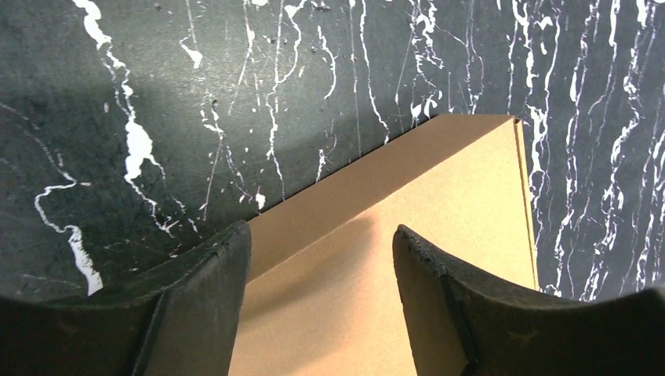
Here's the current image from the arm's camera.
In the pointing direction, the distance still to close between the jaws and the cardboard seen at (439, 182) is 35mm.
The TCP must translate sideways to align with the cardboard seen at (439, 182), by 62mm right.
